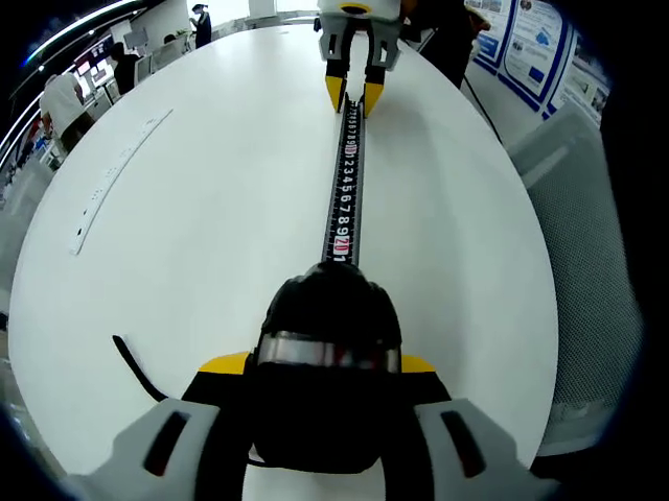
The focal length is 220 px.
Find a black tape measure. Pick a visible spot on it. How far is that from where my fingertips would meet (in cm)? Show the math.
Where the fingertips would meet: at (330, 358), depth ≈ 11.6 cm
Black tape measure: at (342, 232), depth ≈ 15.4 cm
Ahead = object depth − fingertip depth = 15.4 − 11.6 = 3.8 cm
Right of the fingertips ≈ 0.9 cm
Down from the fingertips ≈ -7.5 cm
Distance = √(ahead² + right² + down²) = √(3.8² + 0.9² + (-7.5)²) = 8.5 cm
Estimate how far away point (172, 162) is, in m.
0.20
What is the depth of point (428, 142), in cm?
21.8
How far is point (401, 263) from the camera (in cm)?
15.2
